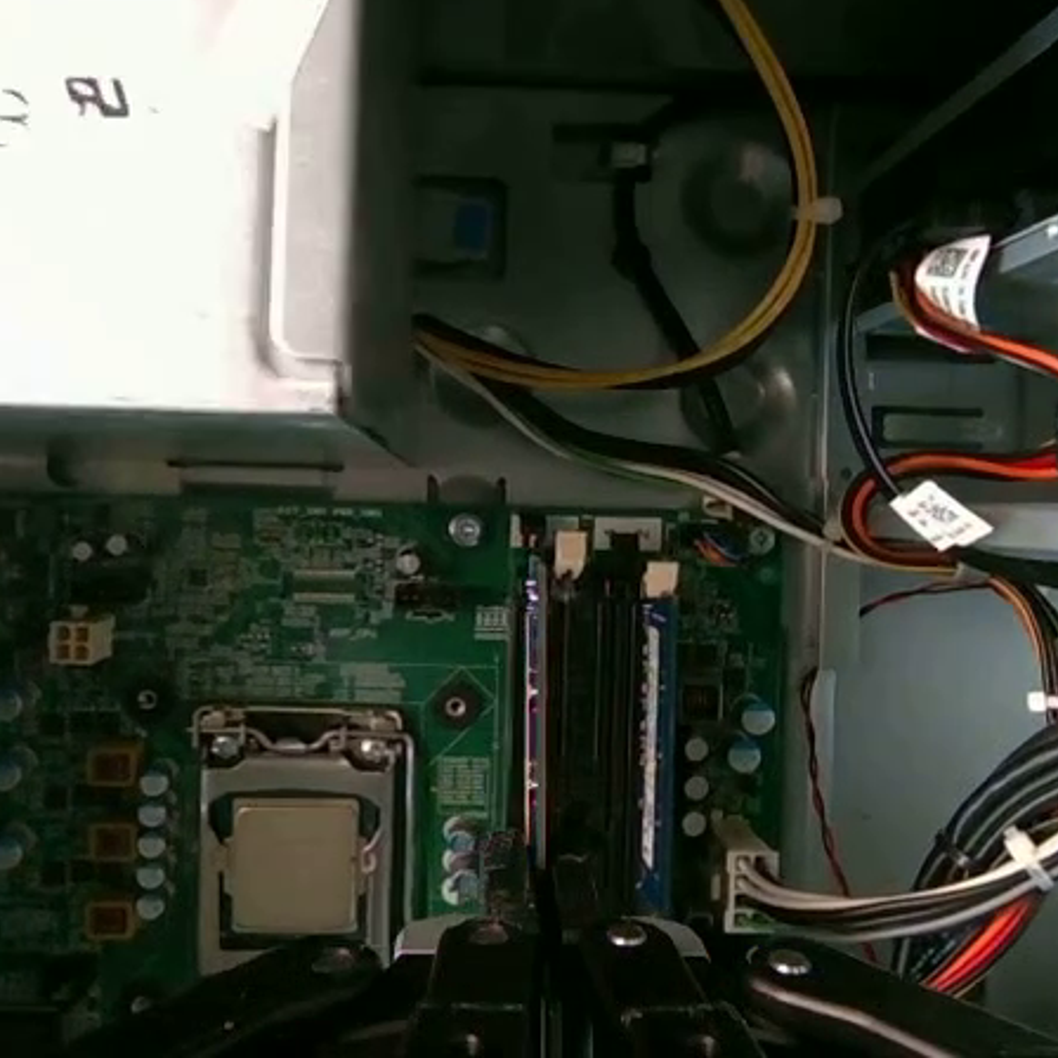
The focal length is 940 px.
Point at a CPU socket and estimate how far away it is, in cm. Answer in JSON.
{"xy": [308, 792], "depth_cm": 22.4}
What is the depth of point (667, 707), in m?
0.212
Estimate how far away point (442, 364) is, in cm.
21.8
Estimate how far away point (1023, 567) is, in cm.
17.2
